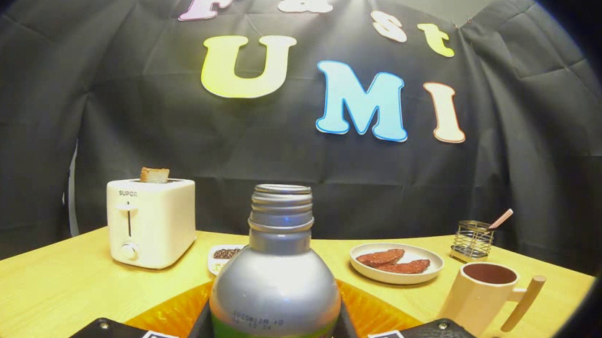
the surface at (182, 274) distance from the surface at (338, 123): 0.59 meters
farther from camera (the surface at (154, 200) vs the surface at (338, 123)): The surface at (338, 123)
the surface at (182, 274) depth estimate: 0.29 meters
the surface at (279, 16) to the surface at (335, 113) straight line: 0.50 meters
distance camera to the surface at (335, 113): 0.69 meters
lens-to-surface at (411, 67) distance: 0.78 meters
